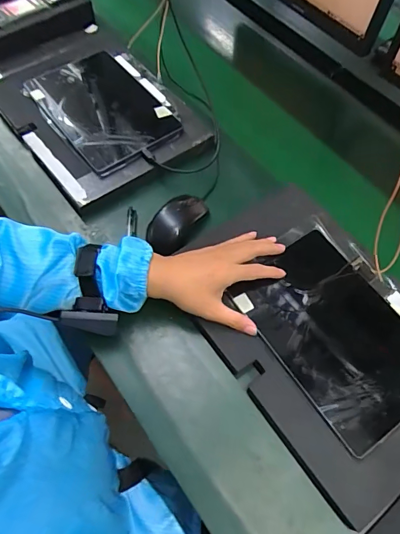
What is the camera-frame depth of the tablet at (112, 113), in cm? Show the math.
Edge pixels: (47, 70), (129, 162)
True span parallel to the image plane ≈ 20.7 cm
Span in pixels = √((129 - 47)² + (162 - 70)²) = 123 px
Focal length ≈ 390 px
Depth = focal length × true span / span in pixels = 390 × 20.7 / 123 = 65.6 cm
